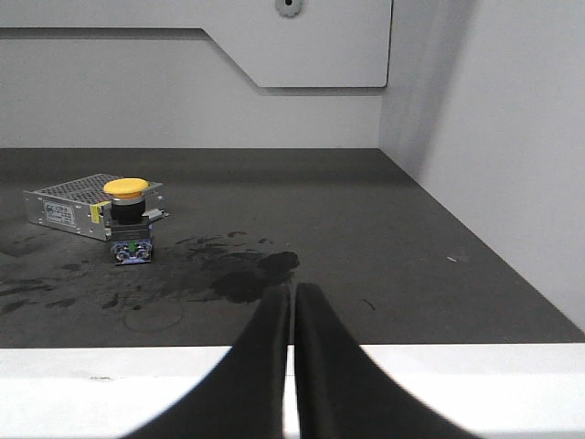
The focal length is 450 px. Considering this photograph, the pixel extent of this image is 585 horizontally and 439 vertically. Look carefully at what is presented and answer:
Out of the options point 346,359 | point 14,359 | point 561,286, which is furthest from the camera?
point 561,286

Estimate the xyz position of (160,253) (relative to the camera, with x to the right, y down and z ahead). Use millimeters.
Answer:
(-132, 49, 453)

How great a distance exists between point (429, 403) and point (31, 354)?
0.735ft

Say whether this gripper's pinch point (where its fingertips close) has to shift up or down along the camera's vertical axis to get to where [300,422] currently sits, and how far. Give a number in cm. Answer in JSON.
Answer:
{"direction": "down", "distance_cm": 2.0}

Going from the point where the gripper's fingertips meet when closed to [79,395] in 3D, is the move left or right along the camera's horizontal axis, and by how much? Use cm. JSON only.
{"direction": "left", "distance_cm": 11.1}

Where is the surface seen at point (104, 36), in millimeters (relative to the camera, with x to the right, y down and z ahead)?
(-369, -332, 897)

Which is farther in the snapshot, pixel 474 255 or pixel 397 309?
pixel 474 255

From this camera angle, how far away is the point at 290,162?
85.5cm

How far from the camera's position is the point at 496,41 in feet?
1.53

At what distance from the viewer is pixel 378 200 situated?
62.1 cm

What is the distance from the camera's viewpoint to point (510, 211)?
433mm

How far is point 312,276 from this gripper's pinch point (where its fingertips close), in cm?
29.0

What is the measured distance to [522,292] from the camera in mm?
381

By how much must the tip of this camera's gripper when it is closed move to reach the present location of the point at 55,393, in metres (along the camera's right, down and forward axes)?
(-0.124, 0.069, 0.118)

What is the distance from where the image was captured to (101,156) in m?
0.90

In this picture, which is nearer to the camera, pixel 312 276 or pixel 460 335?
pixel 460 335

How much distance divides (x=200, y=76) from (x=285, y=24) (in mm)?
201

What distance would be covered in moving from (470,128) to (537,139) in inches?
5.34

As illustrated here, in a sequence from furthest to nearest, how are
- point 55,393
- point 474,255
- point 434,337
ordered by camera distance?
point 474,255
point 434,337
point 55,393

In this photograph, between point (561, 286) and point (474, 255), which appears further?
point (474, 255)

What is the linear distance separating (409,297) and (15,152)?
2.912 ft

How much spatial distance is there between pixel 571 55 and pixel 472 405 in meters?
0.28

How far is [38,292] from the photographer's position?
0.38 meters

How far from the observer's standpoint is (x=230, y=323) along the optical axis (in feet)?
1.10

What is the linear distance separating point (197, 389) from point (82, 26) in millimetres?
963

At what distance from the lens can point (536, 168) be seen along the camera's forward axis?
0.39 metres

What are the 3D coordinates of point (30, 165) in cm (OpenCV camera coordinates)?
(-47.0, -7.0, 82.0)
